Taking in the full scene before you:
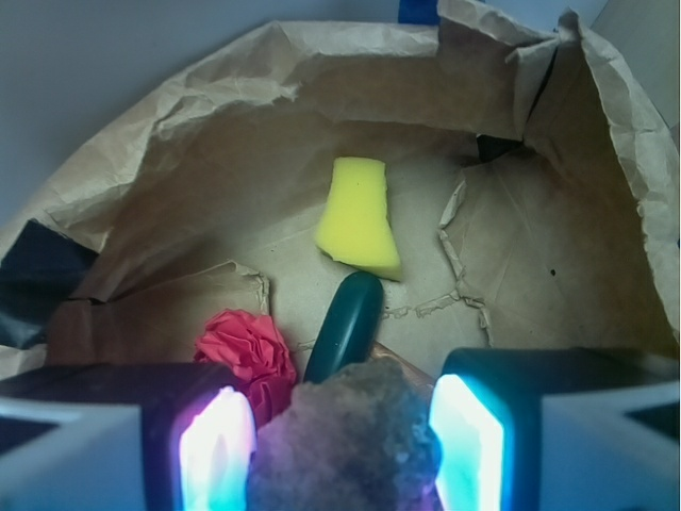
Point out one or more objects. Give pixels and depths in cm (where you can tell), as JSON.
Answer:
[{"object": "crumpled paper walls", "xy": [597, 137]}, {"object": "rock", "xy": [347, 442]}, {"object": "yellow sponge wedge", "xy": [360, 218], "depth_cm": 17.5}]

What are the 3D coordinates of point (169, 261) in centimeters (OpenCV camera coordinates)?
(-8.9, 0.0, 20.0)

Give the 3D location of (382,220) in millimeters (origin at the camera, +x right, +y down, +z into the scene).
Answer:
(29, -20, 176)

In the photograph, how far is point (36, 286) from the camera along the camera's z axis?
0.101 m

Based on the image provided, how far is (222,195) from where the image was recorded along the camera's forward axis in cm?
18.9

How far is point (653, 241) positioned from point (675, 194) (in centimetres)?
1.4

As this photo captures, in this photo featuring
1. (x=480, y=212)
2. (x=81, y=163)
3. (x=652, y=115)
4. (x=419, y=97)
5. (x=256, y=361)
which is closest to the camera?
(x=652, y=115)

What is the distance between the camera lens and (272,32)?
0.122 meters

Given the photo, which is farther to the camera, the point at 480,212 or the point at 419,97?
the point at 480,212

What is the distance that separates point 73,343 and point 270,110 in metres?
0.138

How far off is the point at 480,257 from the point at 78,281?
7.32 inches

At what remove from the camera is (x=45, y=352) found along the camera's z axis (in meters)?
0.101

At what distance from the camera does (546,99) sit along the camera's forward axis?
113mm

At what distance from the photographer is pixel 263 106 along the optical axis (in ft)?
0.435

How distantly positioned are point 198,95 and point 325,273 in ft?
0.365

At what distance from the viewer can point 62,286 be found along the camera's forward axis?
0.106 m

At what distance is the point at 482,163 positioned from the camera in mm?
200

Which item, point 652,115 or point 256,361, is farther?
point 256,361
